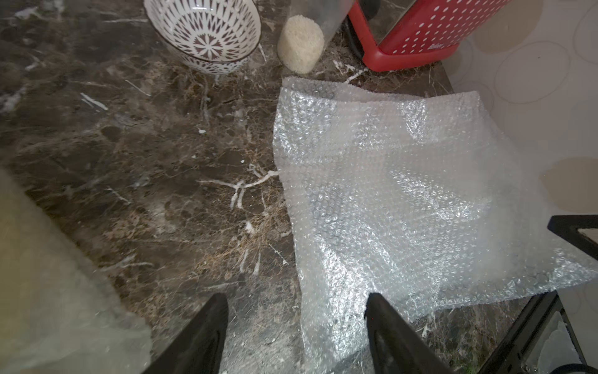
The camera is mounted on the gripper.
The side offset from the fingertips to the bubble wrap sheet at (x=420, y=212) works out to 20.6 centimetres right.
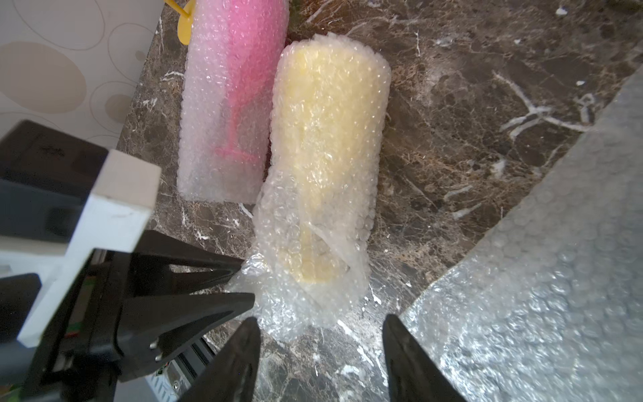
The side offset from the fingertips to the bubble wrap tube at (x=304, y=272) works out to 1.3 centimetres left.
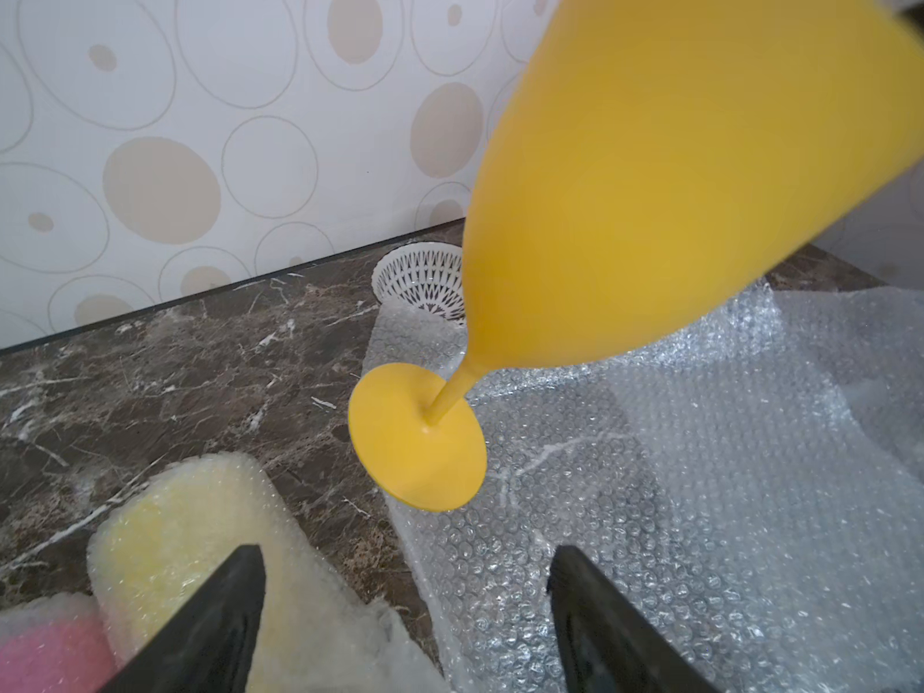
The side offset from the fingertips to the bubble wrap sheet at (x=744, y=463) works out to 26.2 centimetres right.
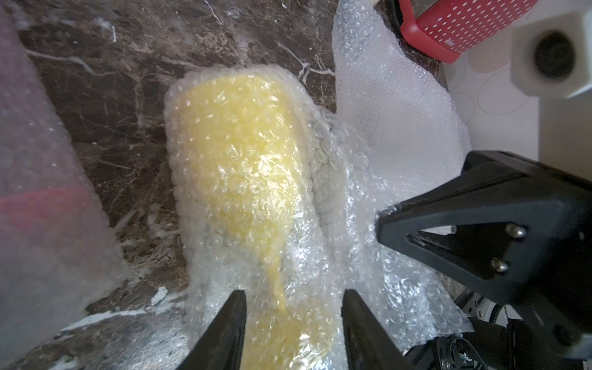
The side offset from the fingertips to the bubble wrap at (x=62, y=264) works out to 9.3 centimetres left.
